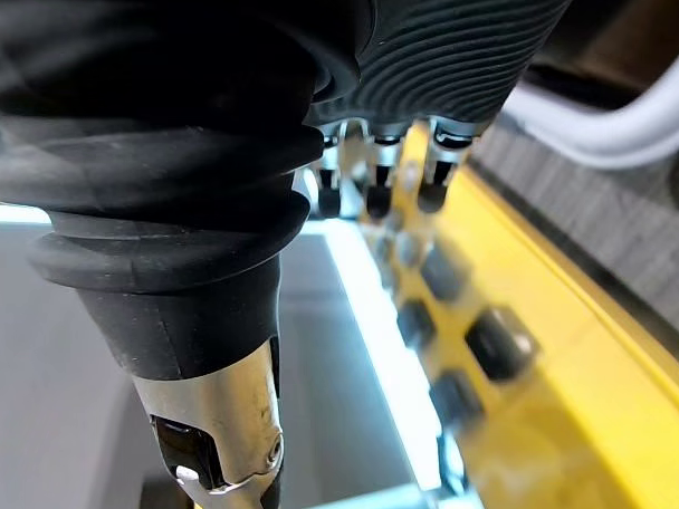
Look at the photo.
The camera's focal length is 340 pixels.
Could you estimate how far point <275, 176> is from the camera? Tell me briefly.
=> Looks like 62mm.
What depth does the camera see point <653, 251> at? Answer in a sentence.
=> Its depth is about 533mm.
Work out how far point <391, 27> is from the camera's viewpoint. Tell me briefly.
=> 67mm or so.
Tell me the distance between the camera and point <248, 449>. Tell me briefly.
=> 90mm or so.
Distance from point <283, 27> to point <629, 214>? Tell me briefly.
=> About 713mm apart.
Figure out whether point <247, 295> or point <629, 214> is nearer the camera. Answer in a sentence.
=> Point <247, 295> is closer to the camera.
What is the depth value of point <283, 27>? Tell me briefly.
=> Close to 50mm.
